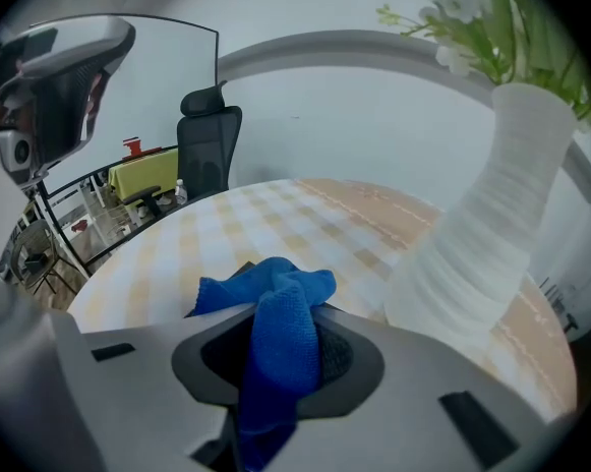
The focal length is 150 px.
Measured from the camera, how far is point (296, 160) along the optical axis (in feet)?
3.36

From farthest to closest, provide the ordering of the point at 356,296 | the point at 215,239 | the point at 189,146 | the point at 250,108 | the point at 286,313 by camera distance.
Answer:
the point at 250,108 → the point at 189,146 → the point at 215,239 → the point at 356,296 → the point at 286,313

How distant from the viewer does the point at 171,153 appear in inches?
39.07

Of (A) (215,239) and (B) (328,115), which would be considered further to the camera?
(B) (328,115)

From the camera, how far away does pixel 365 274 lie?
0.580ft

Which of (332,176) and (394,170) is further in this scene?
(332,176)

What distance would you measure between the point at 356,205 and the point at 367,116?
0.75 meters

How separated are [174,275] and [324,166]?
1018 millimetres

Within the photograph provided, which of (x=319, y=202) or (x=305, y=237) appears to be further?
(x=319, y=202)

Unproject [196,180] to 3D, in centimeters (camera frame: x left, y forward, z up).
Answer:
(57.7, 76.5, 32.6)

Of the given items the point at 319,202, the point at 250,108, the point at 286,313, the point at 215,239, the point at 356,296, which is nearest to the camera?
the point at 286,313

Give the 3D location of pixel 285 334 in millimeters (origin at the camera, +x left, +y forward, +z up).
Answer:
(5, 74, -52)

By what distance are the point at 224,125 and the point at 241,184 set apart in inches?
30.84

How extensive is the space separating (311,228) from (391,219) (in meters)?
0.18

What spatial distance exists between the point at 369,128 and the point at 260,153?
2.648 ft

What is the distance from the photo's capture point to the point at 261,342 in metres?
0.07

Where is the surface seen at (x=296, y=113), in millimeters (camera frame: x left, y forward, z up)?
(-17, 841, 803)

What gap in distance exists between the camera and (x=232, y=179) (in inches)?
54.74

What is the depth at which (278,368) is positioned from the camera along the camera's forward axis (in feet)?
0.23

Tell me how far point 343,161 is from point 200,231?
0.93 meters

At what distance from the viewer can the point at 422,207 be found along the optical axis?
378mm

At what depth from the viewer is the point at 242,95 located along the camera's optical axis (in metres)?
0.89

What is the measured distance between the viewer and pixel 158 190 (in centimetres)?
69.8
